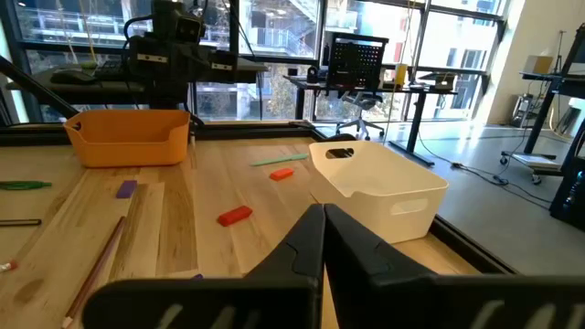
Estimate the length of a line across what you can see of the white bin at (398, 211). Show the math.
Actual size ≈ 20.8 cm
Edge pixels: (311, 153), (433, 220)
Size in pixels = √((433 − 311)² + (220 − 153)²) = 139 px
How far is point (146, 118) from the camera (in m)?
0.612
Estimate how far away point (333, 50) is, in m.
2.399
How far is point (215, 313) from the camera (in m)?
0.036
